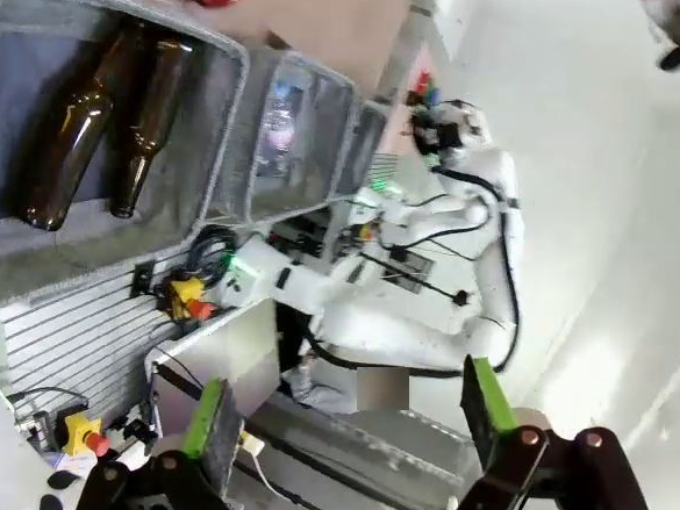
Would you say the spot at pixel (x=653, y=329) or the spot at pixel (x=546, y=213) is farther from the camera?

The spot at pixel (x=546, y=213)

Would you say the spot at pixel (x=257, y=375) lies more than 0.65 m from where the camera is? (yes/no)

Yes

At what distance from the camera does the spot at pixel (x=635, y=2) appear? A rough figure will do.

~1.8 m

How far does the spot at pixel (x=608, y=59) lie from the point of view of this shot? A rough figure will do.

~2.6 m

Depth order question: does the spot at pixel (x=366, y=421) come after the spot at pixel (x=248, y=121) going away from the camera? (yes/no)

Yes

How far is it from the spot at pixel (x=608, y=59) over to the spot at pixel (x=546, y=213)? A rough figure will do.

~1.5 m

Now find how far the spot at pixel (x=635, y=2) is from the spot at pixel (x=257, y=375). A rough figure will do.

~2.9 m

